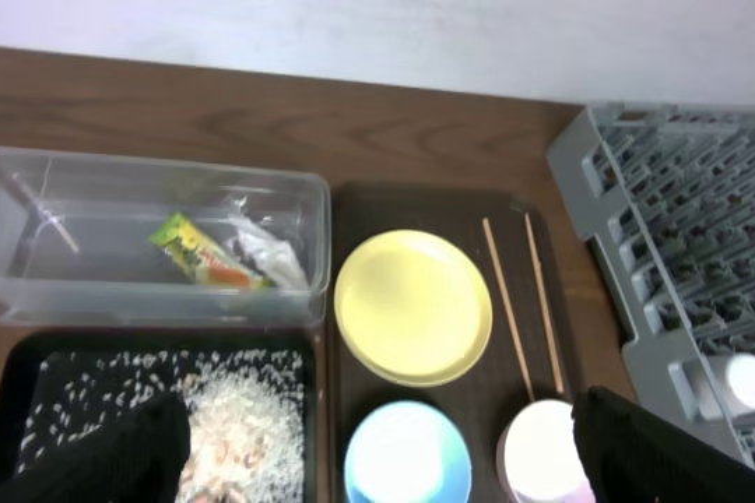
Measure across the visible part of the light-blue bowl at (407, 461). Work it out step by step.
Actual span ≈ 11.8 cm
Edges: (347, 452), (467, 452)
Span in pixels = 467 − 347 = 120 px
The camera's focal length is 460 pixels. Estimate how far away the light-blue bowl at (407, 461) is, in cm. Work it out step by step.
Depth = focal length × actual span / span in pixels = 460 × 11.8 / 120 = 45.2 cm
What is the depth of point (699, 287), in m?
0.607
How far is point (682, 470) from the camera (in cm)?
6.2
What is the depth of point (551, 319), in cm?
56.9
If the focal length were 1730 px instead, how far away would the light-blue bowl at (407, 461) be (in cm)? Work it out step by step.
Depth = focal length × actual span / span in pixels = 1730 × 11.8 / 120 = 170.1 cm
